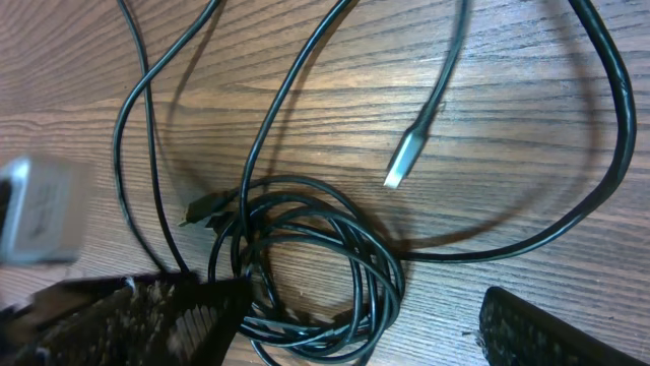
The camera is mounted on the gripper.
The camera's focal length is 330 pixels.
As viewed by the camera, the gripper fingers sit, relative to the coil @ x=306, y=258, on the right.
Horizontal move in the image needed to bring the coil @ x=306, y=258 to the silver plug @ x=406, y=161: right.
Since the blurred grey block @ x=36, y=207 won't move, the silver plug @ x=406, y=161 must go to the left in the image to meet it.
